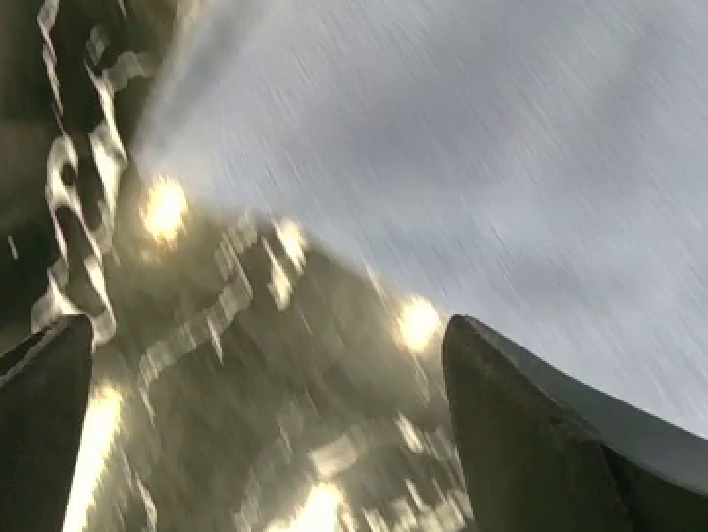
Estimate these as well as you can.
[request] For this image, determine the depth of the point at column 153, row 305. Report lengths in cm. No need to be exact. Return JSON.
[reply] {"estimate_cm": 26}
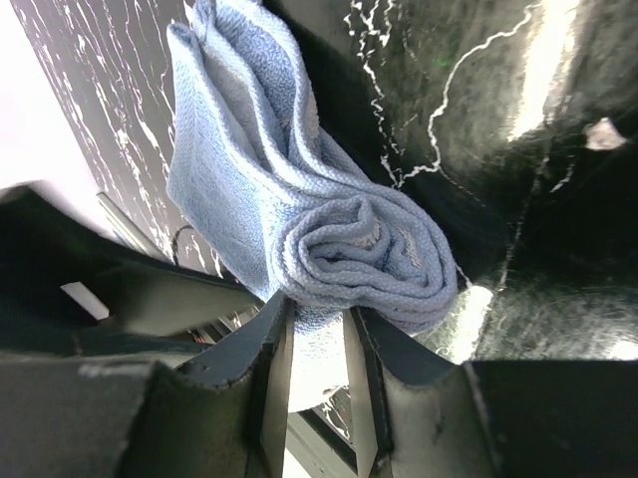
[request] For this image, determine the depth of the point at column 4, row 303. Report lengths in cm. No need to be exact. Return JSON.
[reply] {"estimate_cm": 13}
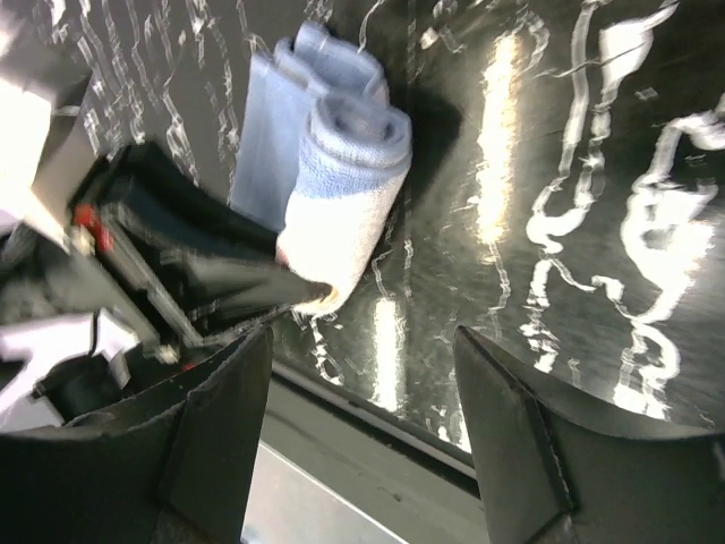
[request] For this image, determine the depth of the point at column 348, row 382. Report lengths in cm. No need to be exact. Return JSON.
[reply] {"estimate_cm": 36}
